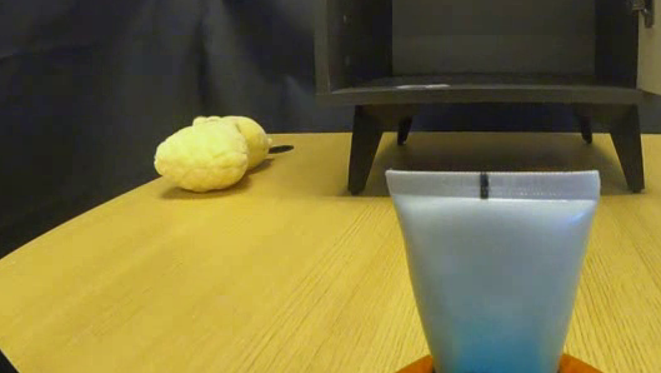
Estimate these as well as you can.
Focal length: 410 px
Taking depth into account, the pale blue squeeze tube at (x=492, y=286) and the yellow plush toy at (x=206, y=154) are 53 cm apart.
Taking depth into account, the wooden table at (x=191, y=303) and the spot at pixel (x=601, y=69) are 60 cm apart.
Taking depth into account, the spot at pixel (x=303, y=122) and the spot at pixel (x=495, y=54) are 53 cm apart.
Taking depth into account, the spot at pixel (x=655, y=162) and the spot at pixel (x=494, y=134) are 34 cm apart.
Taking depth into account, the spot at pixel (x=190, y=301) and the spot at pixel (x=296, y=284) are 10 cm apart.
